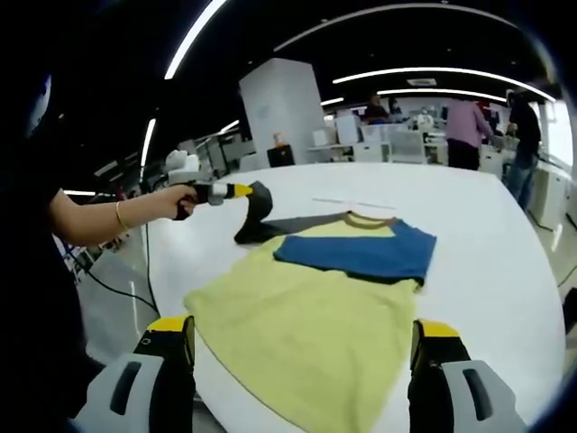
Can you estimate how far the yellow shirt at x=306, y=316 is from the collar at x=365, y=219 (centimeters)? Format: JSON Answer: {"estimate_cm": 28.8}
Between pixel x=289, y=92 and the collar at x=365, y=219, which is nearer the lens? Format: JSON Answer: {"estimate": "collar at x=365, y=219"}
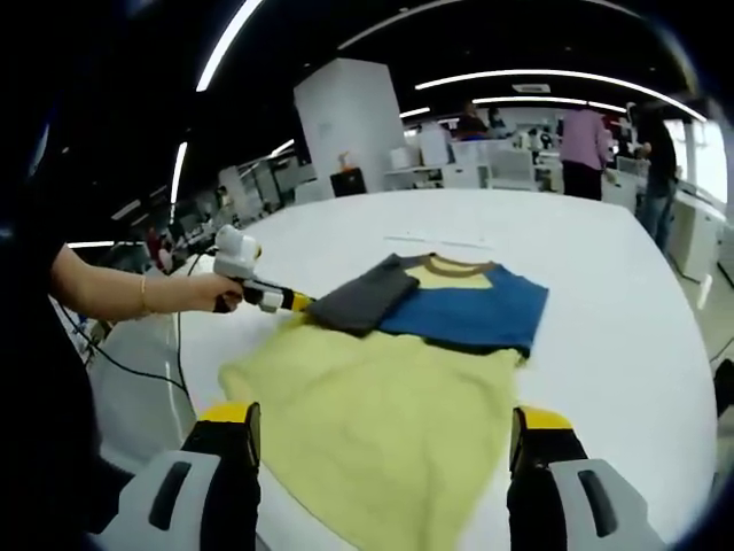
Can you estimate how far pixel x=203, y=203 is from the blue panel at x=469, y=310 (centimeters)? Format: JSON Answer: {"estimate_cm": 565.3}
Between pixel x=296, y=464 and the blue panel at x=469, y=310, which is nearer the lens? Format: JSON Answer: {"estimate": "pixel x=296, y=464"}
